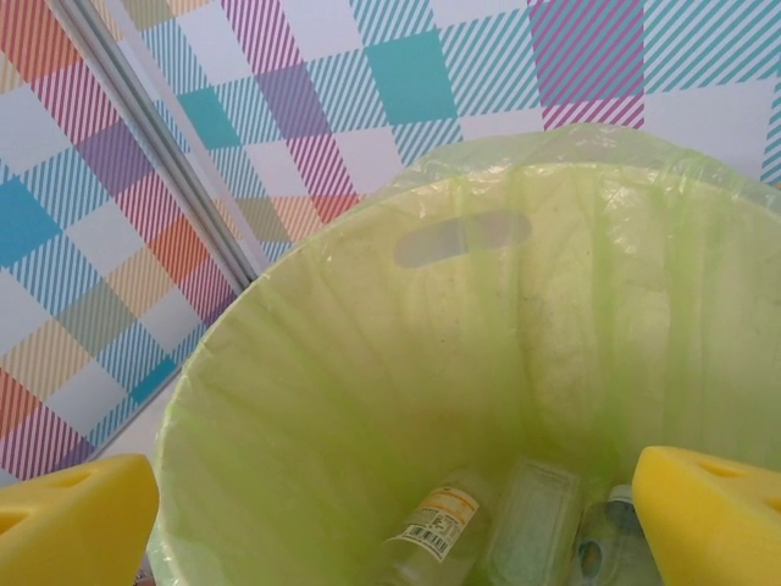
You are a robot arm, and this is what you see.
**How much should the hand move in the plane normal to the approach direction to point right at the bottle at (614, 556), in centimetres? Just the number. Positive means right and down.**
16.1, 24.4

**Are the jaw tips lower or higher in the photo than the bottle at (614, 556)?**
higher

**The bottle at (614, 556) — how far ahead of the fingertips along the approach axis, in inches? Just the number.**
6.1

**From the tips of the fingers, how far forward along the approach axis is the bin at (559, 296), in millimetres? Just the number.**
215

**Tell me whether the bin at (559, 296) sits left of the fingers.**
no

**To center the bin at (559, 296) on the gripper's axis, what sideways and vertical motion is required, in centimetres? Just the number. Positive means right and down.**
11.2, 6.7

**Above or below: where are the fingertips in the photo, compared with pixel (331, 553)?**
above

